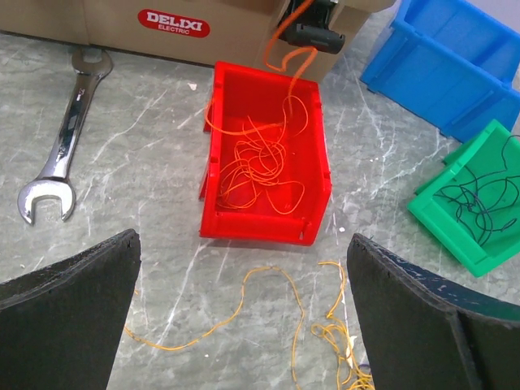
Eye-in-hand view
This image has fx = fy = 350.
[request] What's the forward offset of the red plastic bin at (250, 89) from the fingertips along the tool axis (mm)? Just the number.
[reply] 263
